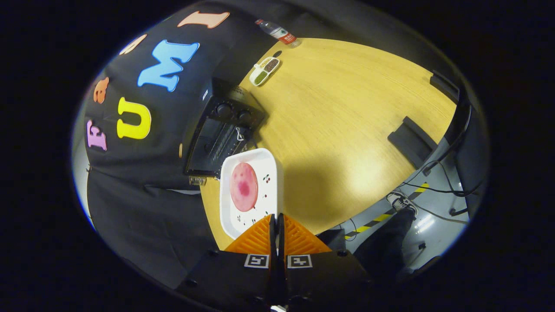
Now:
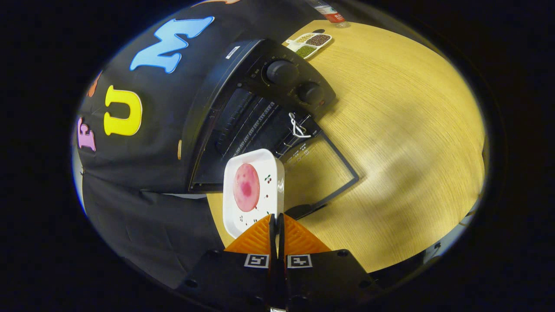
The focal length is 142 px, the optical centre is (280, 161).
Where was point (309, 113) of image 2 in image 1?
[249, 126]
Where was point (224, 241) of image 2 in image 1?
[210, 225]
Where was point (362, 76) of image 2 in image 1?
[288, 95]
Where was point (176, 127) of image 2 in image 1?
[178, 134]
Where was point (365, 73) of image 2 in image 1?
[290, 93]
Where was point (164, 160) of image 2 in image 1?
[167, 160]
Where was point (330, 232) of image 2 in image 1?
hidden
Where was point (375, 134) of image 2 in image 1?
[285, 136]
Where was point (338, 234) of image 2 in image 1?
hidden
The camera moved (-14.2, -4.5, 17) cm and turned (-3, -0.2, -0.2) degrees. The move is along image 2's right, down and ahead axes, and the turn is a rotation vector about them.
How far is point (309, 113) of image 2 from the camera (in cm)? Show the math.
In image 1: (249, 126)
Lens distortion: too large to triangulate
Depth by eye ≈ 23.3 cm
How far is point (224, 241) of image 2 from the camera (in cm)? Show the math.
In image 1: (210, 225)
Lens distortion: too large to triangulate
Depth by eye ≈ 52.6 cm
